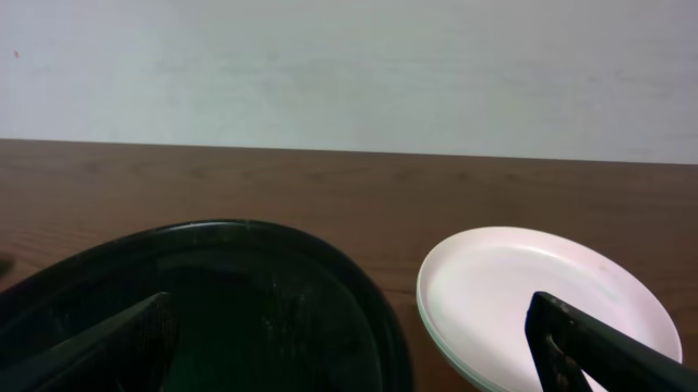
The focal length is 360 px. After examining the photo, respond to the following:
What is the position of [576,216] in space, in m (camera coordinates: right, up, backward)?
(0.288, -0.027, -0.438)

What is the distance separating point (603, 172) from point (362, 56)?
1.348ft

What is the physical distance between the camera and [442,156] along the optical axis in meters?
0.601

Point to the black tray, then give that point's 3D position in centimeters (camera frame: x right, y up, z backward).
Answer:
[274, 231], at (-7.9, -4.1, -38.9)

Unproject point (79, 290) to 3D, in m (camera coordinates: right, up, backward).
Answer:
(-0.256, -0.092, -0.336)

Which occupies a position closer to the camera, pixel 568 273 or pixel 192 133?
pixel 568 273

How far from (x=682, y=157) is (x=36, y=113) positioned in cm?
115.2

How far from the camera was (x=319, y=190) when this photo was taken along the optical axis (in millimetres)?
511

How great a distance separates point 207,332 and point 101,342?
250 mm

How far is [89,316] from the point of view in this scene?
31.2 centimetres

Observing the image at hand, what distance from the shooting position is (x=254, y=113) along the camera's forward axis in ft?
2.037

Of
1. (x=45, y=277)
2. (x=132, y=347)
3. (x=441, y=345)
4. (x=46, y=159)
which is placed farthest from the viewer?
(x=46, y=159)

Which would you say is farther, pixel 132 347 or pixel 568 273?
pixel 568 273

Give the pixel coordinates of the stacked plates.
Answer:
[534,288]

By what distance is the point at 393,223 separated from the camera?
43.3cm

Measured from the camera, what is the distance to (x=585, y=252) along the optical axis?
329mm

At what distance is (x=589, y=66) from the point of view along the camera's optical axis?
0.510m

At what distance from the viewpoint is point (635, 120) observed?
1.757ft

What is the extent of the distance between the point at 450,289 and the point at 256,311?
17.7 cm
